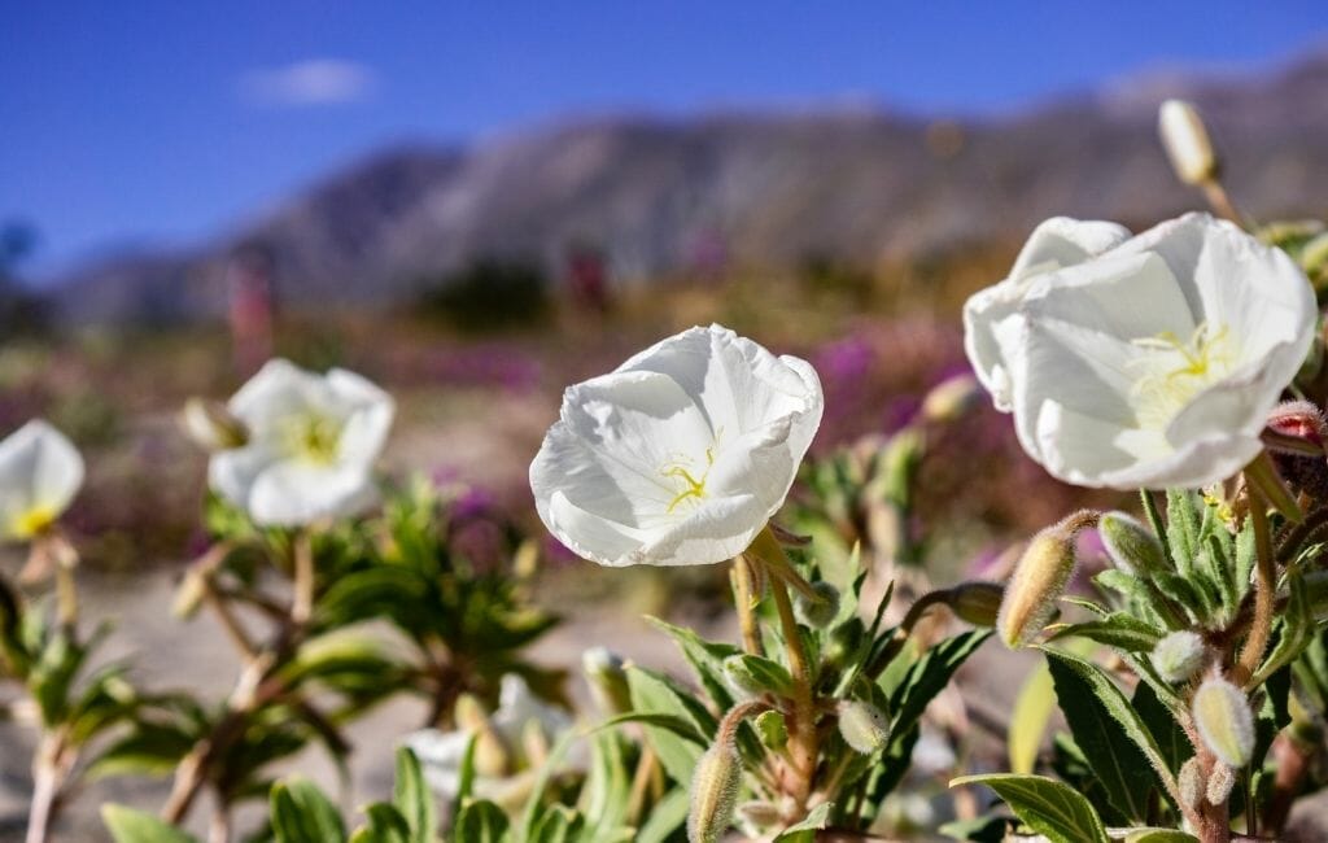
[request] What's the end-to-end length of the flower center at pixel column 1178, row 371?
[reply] Estimated 2.4 centimeters.
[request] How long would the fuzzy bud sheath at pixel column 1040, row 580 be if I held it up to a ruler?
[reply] close to 3.1 centimeters
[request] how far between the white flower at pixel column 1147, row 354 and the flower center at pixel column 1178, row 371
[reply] Close to 0.8 centimeters.
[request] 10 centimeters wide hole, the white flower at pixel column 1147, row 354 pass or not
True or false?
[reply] true
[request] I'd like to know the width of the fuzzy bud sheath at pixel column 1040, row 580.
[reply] I'd estimate 1.1 centimeters.
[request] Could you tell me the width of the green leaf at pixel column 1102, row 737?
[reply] It measures about 1.5 centimeters.
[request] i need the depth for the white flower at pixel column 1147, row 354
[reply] 36.7 centimeters.
